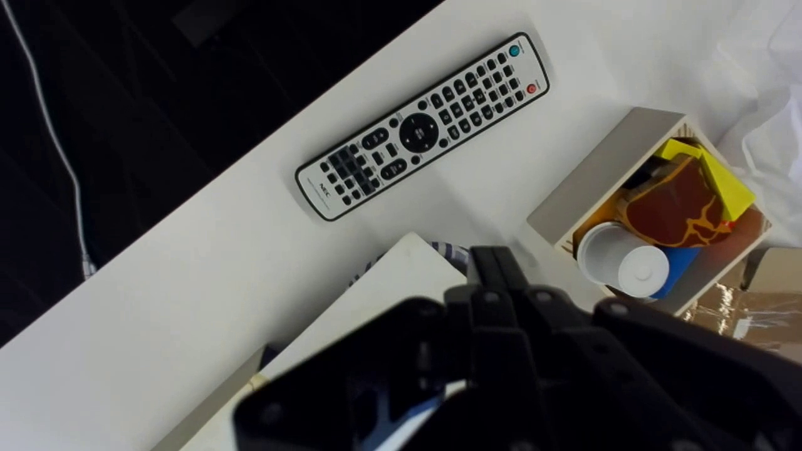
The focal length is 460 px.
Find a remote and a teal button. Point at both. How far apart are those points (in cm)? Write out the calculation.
Remote: pixel (457, 99), depth: about 34.6 cm
Teal button: pixel (514, 49), depth: about 33.7 cm
Gap in the image plane: about 5.3 cm
Depth gap = 34.6 - 33.7 = 0.9 cm
Straight-line distance = sqrt(gap in the image plane^2 + depth gap^2) = sqrt(5.3^2 + 0.9^2) = 5.4 cm
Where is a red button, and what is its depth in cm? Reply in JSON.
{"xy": [532, 89], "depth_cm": 34.8}
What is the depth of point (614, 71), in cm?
37.2
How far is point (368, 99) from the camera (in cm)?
35.6
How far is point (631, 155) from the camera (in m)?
0.35
